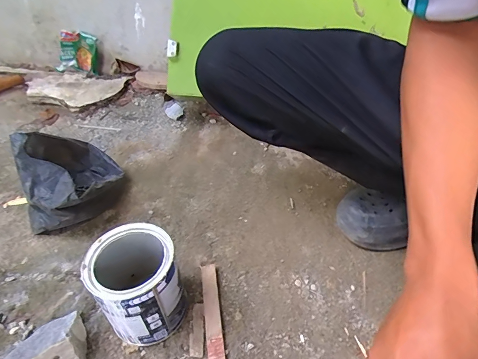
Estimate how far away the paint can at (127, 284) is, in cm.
45.9
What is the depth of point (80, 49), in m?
1.00
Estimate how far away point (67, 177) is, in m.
0.56
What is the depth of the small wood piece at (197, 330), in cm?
47.8
